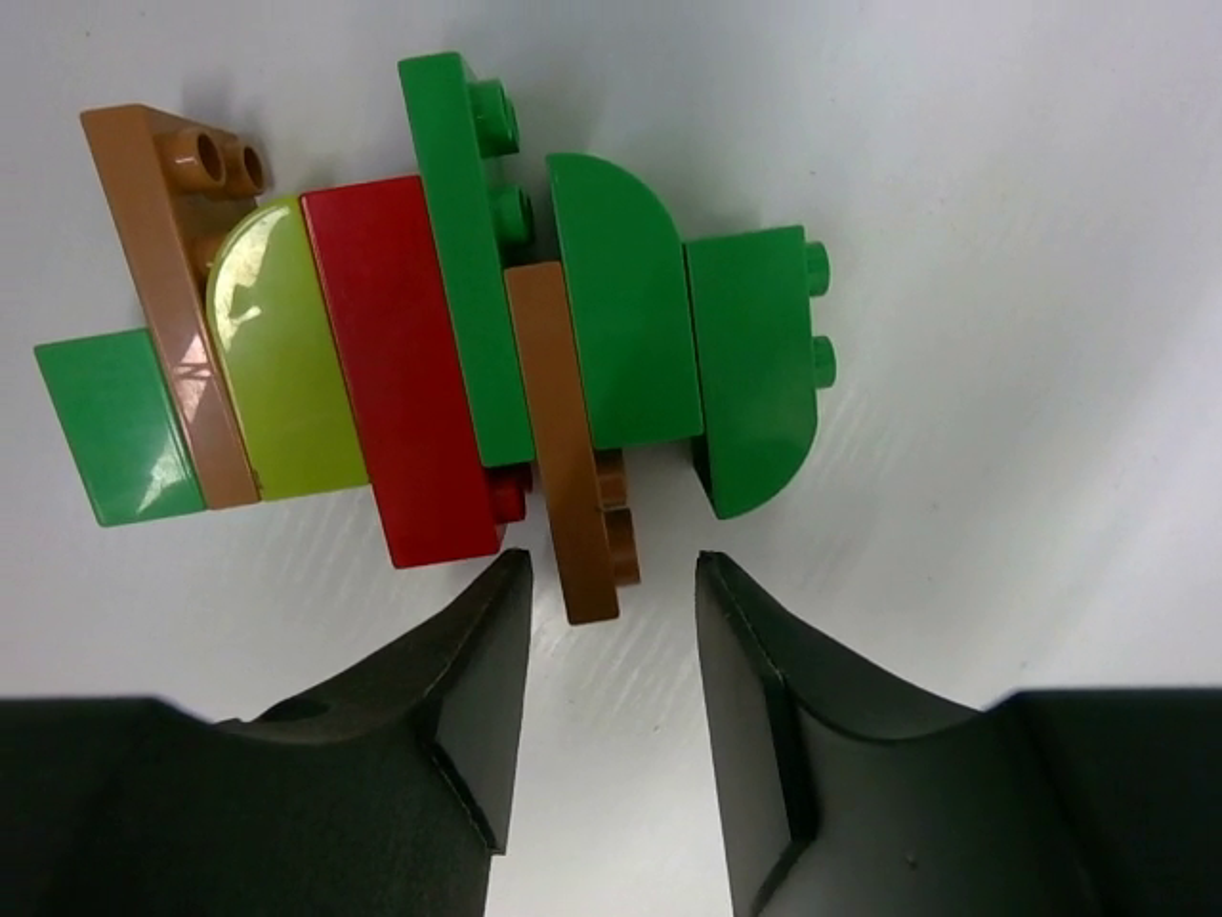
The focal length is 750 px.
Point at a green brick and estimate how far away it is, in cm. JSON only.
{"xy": [104, 381], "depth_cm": 12.0}
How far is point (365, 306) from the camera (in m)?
0.118
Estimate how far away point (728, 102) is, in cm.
14.0
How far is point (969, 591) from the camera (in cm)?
17.0
